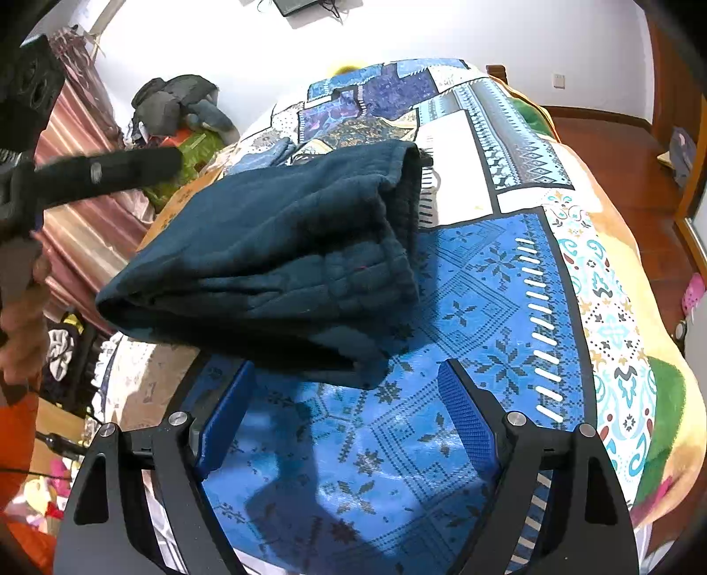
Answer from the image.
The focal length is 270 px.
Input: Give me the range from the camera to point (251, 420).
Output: Approx. 0.136 m.
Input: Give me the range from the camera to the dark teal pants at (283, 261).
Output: Approx. 0.124 m.
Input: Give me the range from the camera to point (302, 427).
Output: Approx. 0.128 m.
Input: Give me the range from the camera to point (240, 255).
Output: Approx. 0.121 m.
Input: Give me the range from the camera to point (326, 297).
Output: Approx. 0.117 m.
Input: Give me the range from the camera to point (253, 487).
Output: Approx. 0.107 m.
